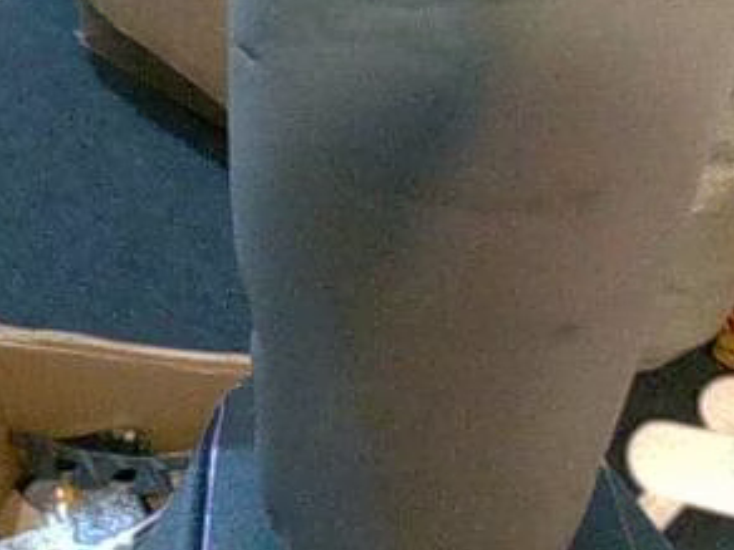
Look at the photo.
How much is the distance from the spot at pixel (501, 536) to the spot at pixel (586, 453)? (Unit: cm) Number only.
0.7
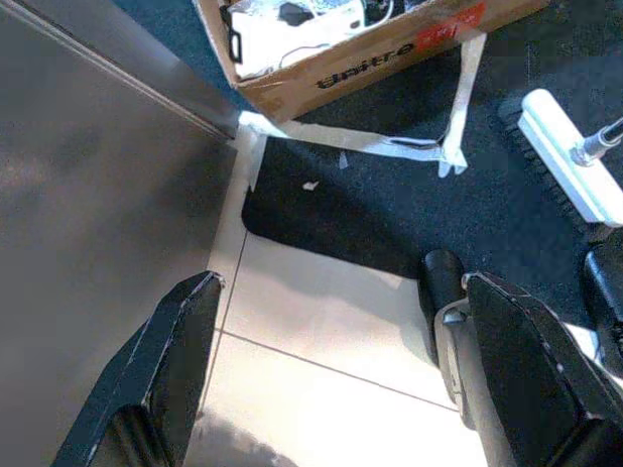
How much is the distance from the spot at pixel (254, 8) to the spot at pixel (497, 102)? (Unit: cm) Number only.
38.2
